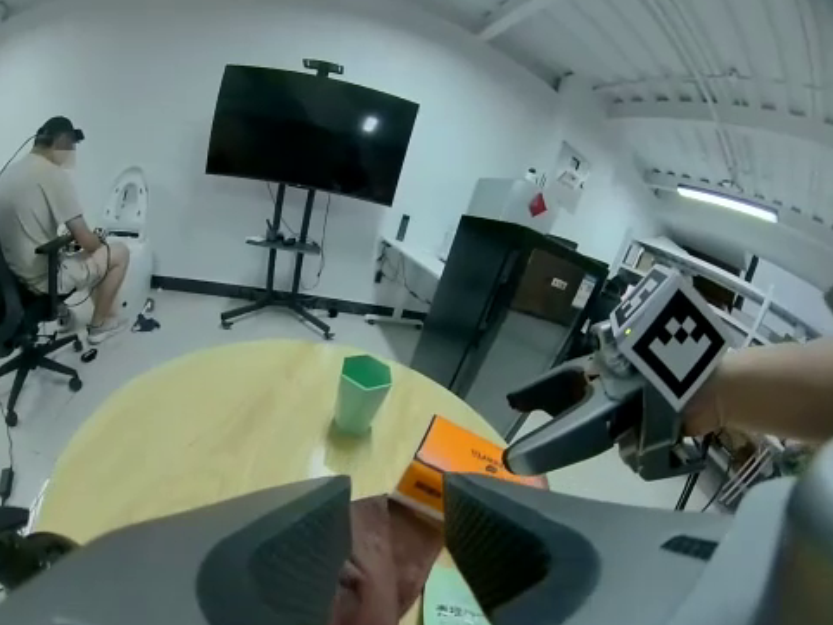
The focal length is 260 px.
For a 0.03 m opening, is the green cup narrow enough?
no
